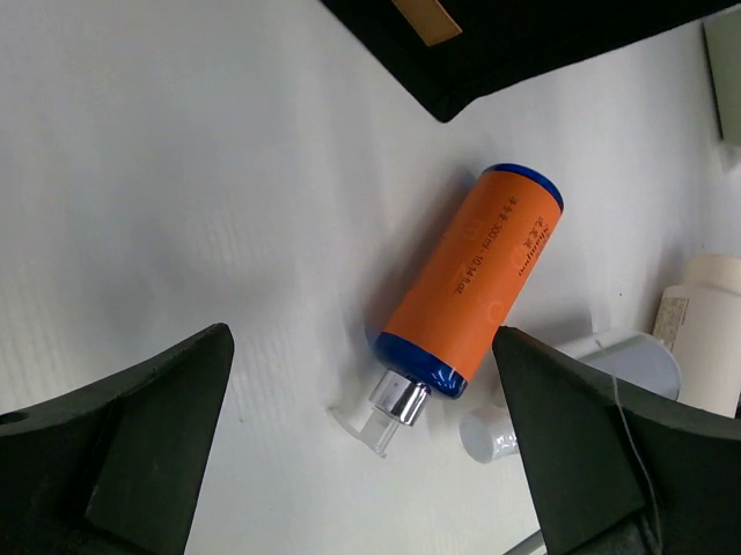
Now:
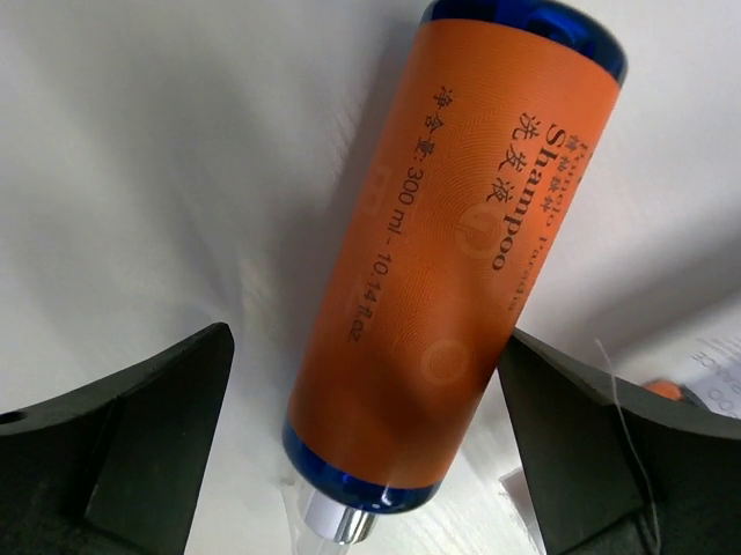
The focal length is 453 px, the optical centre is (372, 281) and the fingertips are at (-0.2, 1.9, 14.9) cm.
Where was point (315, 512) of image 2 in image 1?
[383, 393]
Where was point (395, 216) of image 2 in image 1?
[486, 241]
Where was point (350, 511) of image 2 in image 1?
[411, 388]
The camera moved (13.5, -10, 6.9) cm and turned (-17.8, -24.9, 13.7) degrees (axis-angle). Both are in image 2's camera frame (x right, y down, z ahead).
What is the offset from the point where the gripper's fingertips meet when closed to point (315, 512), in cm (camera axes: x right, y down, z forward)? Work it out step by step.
Same point in image 1: (383, 393)
Lens distortion: small
Corrected for the turn = (383, 393) rotated by (17.8, 24.9, -13.7) degrees = (605, 222)
Shift in x = 605 − 315 = 290 px
Pixels from centre = 605 − 372 = 233 px
Depth = (focal length × move right − pixels from centre × move ahead) / shift = (453 × 13.5 − 233 × 6.9) / 290 = (6115.5 − 1607.7) / 290 = 4507.8 / 290 = 15.5 cm
Right of the camera = (x − centre x) × depth / focal length = (315 − 372) × 15.5 / 453 = -2.0 cm
Down from the camera = (y − centre y) × depth / focal length = (512 − 281) × 15.5 / 453 = 7.9 cm
Offset = (right, down, depth) − fingertips = (-2.0, 7.9, 15.5) − (-0.2, 1.9, 14.9) = (-1.8, 6.0, 0.6) cm
Between the fingers? no
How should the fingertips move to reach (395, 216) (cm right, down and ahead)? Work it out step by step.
Same point in image 1: (486, 241)
Lens distortion: small
Corrected for the turn = (486, 241) rotated by (17.8, 24.9, -13.7) degrees = (727, -9)
Shift in x = 727 − 395 = 332 px
Pixels from centre = 727 − 372 = 355 px
Depth = (focal length × move right − pixels from centre × move ahead) / shift = (453 × 13.5 − 355 × 6.9) / 332 = (6115.5 − 2449.5) / 332 = 3666 / 332 = 11.0 cm
Right of the camera = (x − centre x) × depth / focal length = (395 − 372) × 11.0 / 453 = 0.6 cm
Down from the camera = (y − centre y) × depth / focal length = (216 − 281) × 11.0 / 453 = -1.6 cm
Offset = (right, down, depth) − fingertips = (0.6, -1.6, 11.0) − (-0.2, 1.9, 14.9) = (0.8, -3.5, -3.9) cm
Between the fingers? no
